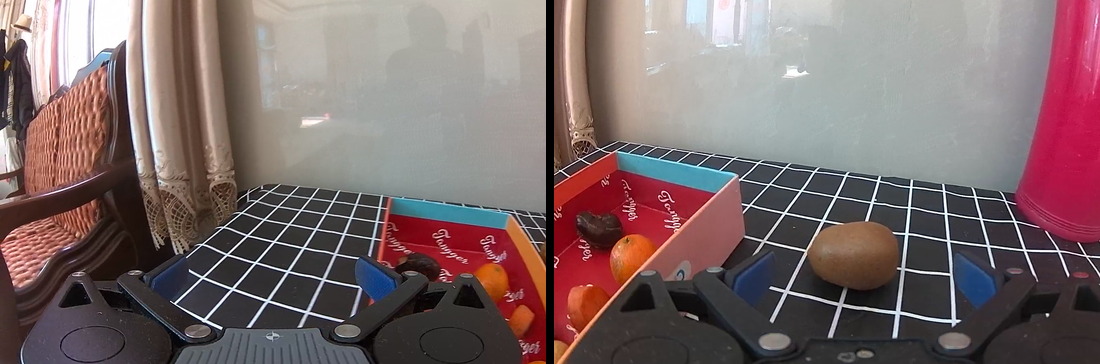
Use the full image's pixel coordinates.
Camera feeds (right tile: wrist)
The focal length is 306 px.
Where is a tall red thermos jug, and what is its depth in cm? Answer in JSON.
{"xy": [1094, 80], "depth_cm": 22.5}
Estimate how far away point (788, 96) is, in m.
0.397
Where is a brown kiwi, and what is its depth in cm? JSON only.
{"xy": [853, 255], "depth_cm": 18.2}
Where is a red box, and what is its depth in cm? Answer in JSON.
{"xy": [709, 219], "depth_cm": 18.5}
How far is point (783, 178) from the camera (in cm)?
35.0
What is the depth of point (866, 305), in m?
0.195
